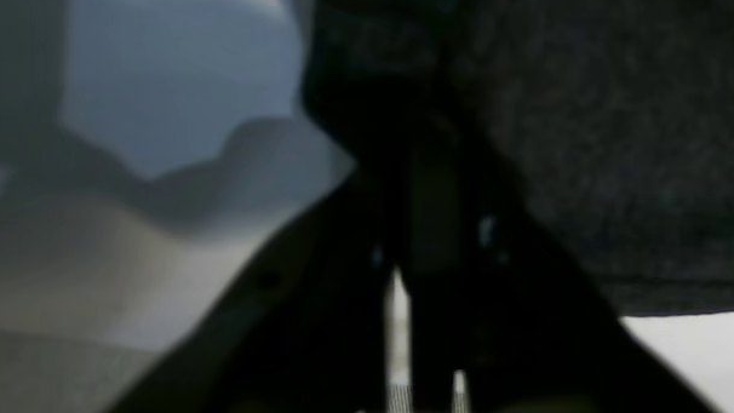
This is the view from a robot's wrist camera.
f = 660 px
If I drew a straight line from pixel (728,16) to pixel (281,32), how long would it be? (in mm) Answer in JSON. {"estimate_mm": 83}
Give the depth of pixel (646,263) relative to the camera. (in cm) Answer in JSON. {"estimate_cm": 13.8}
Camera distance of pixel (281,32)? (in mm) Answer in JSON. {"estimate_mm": 122}
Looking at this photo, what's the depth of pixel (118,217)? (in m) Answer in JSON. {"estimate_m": 0.138}
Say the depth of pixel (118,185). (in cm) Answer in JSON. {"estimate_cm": 13.5}
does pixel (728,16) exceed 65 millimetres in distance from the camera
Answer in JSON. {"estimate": true}
